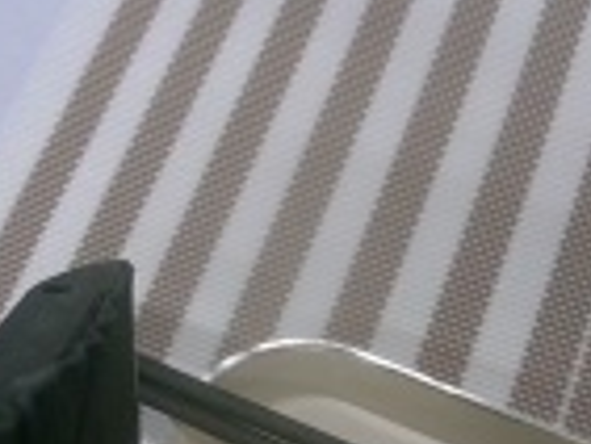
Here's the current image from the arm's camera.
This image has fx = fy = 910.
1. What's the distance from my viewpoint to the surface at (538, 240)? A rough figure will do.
about 217mm
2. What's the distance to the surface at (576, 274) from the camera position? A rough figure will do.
about 213mm
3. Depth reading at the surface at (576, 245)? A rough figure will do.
about 215mm
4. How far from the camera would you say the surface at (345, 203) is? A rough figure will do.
about 228mm
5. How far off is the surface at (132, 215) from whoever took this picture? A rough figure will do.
about 236mm
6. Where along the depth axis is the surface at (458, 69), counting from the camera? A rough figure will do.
about 239mm
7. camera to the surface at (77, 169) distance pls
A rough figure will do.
about 244mm
